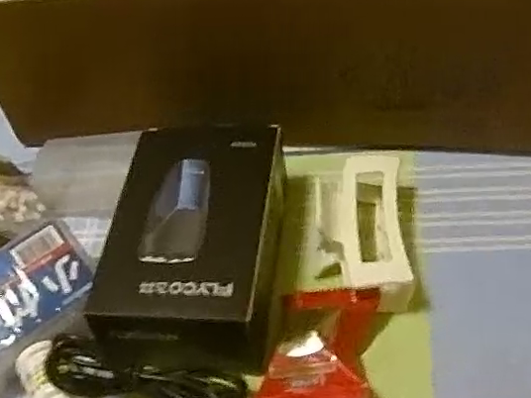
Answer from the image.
1. Measured side to side, is the black product box @ 181,294 larger than 20 centimetres? Return a boolean.
False
2. Need depth of the brown box @ 319,4 from the camera. [cm]
34.5 centimetres.
